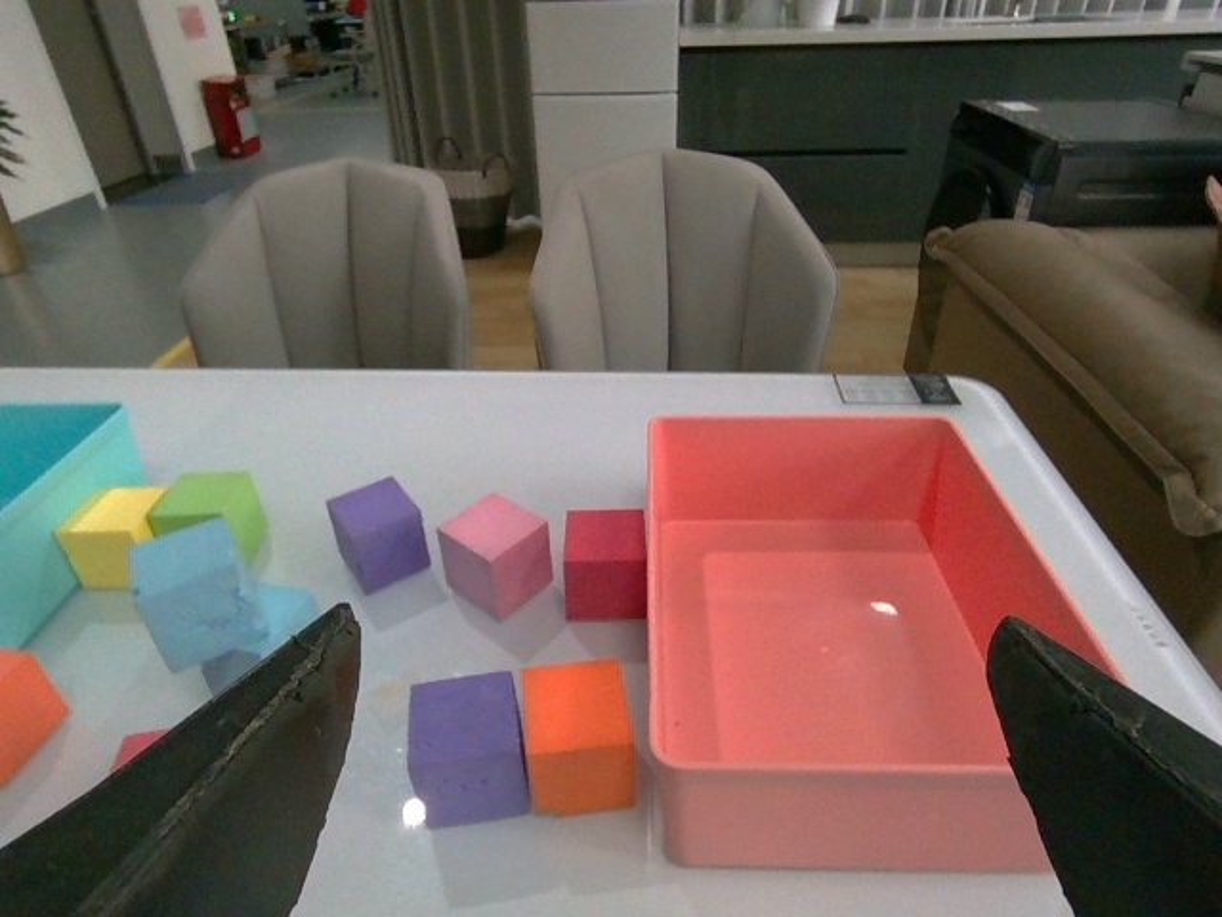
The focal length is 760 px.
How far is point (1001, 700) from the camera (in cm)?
9.7
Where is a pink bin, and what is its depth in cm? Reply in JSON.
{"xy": [842, 562], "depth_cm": 62.9}
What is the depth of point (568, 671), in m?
0.46
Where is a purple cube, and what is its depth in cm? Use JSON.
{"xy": [464, 725], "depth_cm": 42.8}
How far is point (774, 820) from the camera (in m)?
0.39
